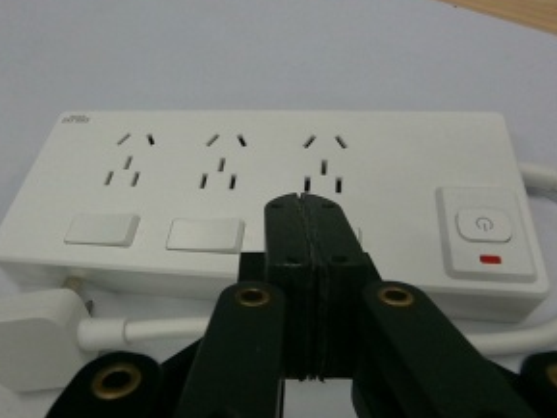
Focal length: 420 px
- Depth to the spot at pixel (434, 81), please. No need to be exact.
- approximately 23 centimetres
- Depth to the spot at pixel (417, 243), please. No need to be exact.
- approximately 15 centimetres
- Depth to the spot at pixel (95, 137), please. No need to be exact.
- approximately 20 centimetres
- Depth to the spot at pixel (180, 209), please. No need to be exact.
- approximately 17 centimetres
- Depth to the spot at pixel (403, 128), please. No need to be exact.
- approximately 18 centimetres
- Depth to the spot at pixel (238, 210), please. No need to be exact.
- approximately 17 centimetres
